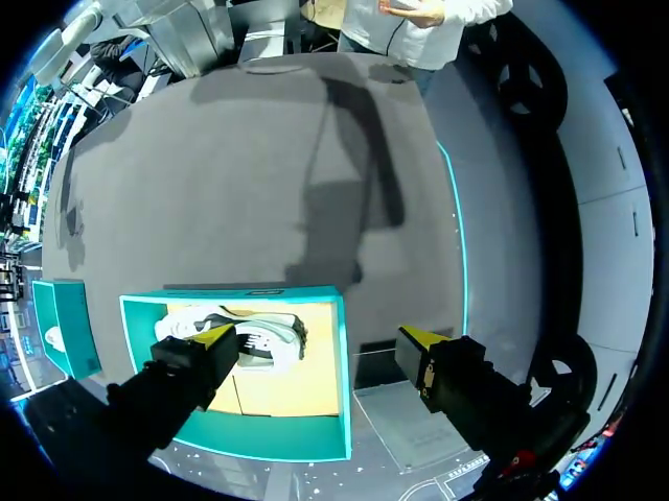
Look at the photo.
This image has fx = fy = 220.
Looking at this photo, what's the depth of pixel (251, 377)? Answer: Roughly 14.7 inches from the viewpoint.
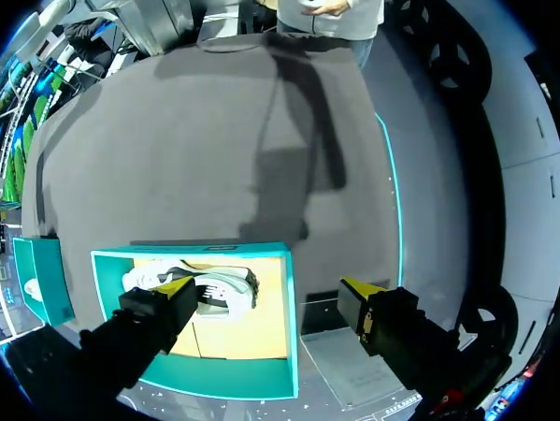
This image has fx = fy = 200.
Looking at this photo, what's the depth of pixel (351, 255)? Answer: Roughly 16.2 inches from the viewpoint.
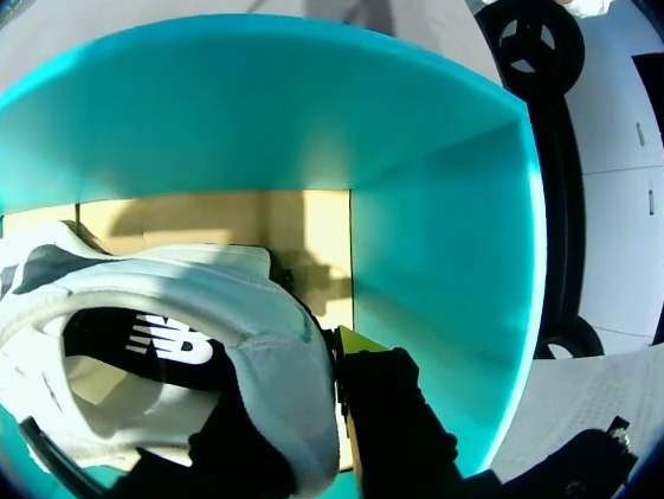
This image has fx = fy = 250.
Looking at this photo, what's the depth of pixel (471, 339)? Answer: Roughly 3.1 inches from the viewpoint.
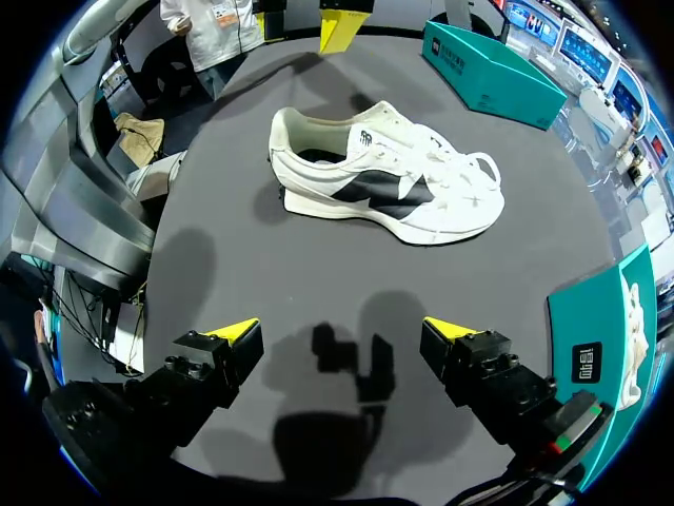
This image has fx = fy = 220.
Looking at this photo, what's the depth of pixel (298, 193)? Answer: Roughly 10.2 inches from the viewpoint.
